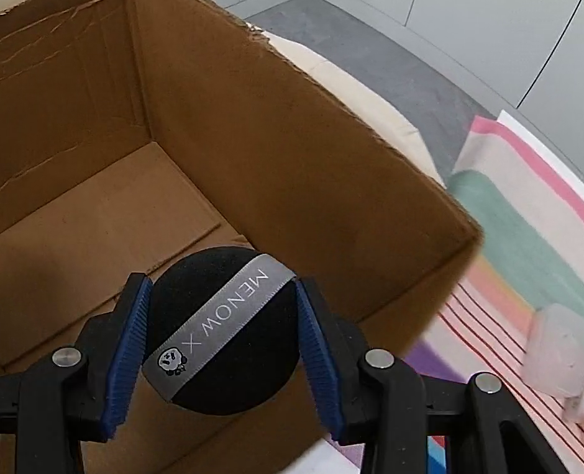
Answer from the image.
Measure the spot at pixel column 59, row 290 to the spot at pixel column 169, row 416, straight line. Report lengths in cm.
~15.6cm.
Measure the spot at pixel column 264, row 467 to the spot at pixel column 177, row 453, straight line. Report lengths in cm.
~20.3cm.
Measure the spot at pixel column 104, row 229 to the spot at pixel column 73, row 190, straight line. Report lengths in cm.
~6.2cm.
